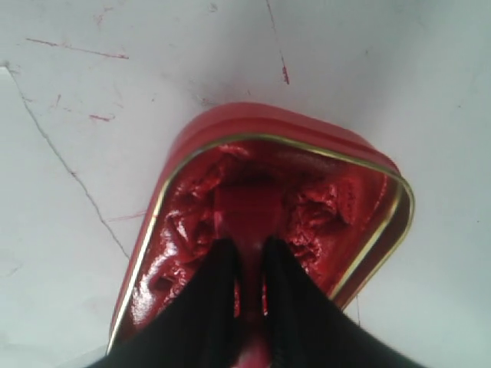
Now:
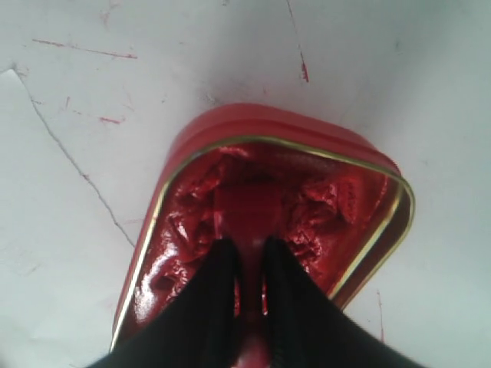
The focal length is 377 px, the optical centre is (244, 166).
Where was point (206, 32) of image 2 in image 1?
[195, 36]
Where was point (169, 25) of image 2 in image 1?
[161, 28]
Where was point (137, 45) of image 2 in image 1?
[129, 46]
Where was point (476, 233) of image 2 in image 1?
[442, 227]
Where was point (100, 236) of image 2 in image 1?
[86, 234]
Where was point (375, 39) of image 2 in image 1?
[349, 46]
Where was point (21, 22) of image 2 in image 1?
[15, 21]
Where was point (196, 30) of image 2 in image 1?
[186, 33]
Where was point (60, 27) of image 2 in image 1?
[54, 27]
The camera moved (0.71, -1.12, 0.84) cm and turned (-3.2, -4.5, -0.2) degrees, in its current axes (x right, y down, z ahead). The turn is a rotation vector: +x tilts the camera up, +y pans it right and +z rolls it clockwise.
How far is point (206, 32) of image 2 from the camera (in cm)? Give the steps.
Match in image 1: (195, 36)
Lens distortion: small
With the camera's turn undone = (195, 36) rotated by (3.2, 4.5, 0.2) degrees = (225, 13)
Parallax in x = 225 - 206 = 19 px
Pixels from centre = 225 - 244 = -19 px
Depth = (focal length · move right - pixels from centre · move ahead) / parallax = (377 · 0.71 - (-19) · 0.84) / 19 = (267.67 - (-15.96)) / 19 = 283.63 / 19 = 14.9 cm
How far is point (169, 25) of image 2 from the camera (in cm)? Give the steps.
Match in image 1: (161, 28)
Lens distortion: small
With the camera's turn undone = (161, 28) rotated by (3.2, 4.5, 0.2) degrees = (191, 6)
Parallax in x = 191 - 169 = 22 px
Pixels from centre = 191 - 244 = -53 px
Depth = (focal length · move right - pixels from centre · move ahead) / parallax = (377 · 0.71 - (-53) · 0.84) / 22 = (267.67 - (-44.52)) / 22 = 312.19 / 22 = 14.2 cm
